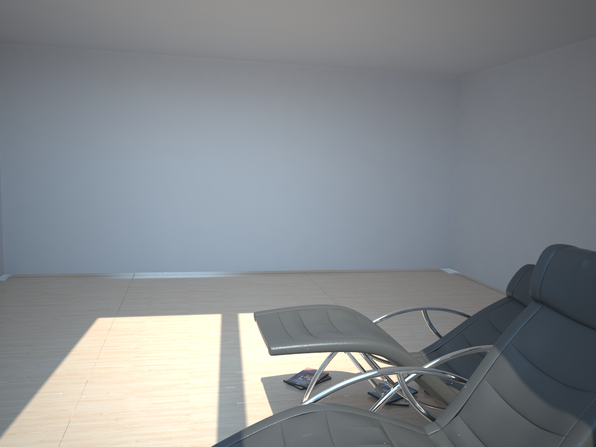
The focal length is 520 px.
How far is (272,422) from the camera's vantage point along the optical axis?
2.16 metres

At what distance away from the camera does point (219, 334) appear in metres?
4.74

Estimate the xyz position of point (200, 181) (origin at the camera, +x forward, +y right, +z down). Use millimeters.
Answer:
(7047, -1331, -576)

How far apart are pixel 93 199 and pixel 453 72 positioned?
525 centimetres

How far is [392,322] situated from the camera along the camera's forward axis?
5291mm

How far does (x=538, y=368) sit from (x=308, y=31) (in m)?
4.15

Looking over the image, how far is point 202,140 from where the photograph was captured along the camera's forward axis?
6.99 m

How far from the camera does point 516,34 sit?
5178mm

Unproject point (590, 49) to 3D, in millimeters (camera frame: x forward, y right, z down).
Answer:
(5248, 2974, -1766)

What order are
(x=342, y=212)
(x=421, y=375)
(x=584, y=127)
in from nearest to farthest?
(x=421, y=375) < (x=584, y=127) < (x=342, y=212)

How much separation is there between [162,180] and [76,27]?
2166 mm

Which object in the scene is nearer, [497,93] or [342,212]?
[497,93]

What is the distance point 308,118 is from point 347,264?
2.20 metres

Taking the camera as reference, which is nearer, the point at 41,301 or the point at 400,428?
the point at 400,428

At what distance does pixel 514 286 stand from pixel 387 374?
5.08 ft

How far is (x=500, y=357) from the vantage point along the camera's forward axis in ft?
7.65

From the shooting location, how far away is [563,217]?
561 cm

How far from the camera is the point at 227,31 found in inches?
214

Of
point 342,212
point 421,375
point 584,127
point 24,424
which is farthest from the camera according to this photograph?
point 342,212

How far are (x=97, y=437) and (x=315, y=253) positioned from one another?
485 centimetres

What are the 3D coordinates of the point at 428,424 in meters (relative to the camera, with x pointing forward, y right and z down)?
(2.38, 0.60, 0.93)

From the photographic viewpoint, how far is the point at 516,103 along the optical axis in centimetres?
641

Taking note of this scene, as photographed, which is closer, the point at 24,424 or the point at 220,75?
the point at 24,424
